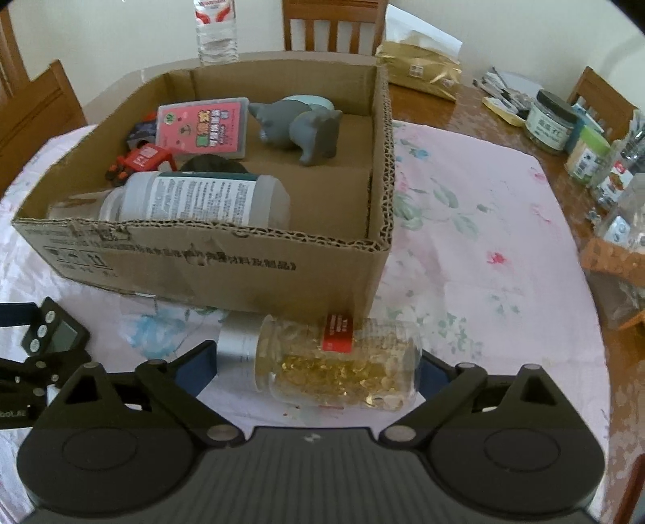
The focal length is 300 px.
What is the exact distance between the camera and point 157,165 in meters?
0.196

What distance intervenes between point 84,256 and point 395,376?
18.6 centimetres

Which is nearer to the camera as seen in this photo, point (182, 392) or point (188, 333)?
point (182, 392)

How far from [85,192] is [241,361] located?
219 mm

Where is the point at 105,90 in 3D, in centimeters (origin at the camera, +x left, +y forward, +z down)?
(45.5, 44.8, -41.1)

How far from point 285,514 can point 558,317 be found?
240 millimetres

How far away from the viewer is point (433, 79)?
33.8cm

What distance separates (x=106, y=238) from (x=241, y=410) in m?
0.116

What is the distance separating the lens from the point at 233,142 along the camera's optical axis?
0.748ft

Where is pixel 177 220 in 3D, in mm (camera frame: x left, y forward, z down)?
(55, 114, -23)

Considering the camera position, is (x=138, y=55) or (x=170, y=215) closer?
(x=170, y=215)

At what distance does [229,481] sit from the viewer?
4.1 cm

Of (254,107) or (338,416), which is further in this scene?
(254,107)

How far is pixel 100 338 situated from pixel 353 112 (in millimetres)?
318

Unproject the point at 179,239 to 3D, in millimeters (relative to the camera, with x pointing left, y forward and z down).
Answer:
(56, 118, -16)

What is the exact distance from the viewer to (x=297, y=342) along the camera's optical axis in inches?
4.96

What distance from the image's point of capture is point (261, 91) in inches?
11.07

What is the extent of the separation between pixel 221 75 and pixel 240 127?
11.3 centimetres

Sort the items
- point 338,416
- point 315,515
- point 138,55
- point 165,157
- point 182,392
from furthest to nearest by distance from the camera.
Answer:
point 138,55
point 165,157
point 338,416
point 182,392
point 315,515

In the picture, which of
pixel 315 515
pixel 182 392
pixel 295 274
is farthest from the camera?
pixel 295 274

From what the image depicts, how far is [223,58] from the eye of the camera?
1.178 ft

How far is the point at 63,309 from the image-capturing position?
178 millimetres

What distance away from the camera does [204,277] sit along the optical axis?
0.463 feet
